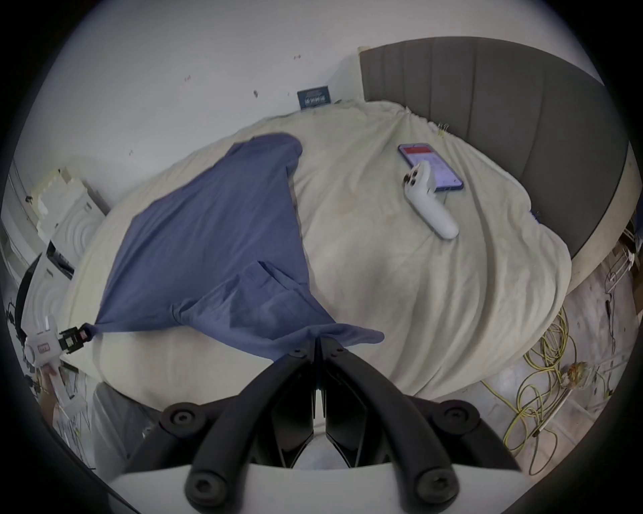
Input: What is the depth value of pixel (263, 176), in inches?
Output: 14.2 inches.
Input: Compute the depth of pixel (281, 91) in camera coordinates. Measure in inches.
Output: 30.4 inches.
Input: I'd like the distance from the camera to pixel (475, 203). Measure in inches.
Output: 9.4 inches.
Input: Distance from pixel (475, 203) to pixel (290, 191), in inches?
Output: 12.7 inches.
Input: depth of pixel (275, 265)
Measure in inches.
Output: 9.2 inches.
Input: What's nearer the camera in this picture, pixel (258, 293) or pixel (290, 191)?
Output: Pixel (258, 293).
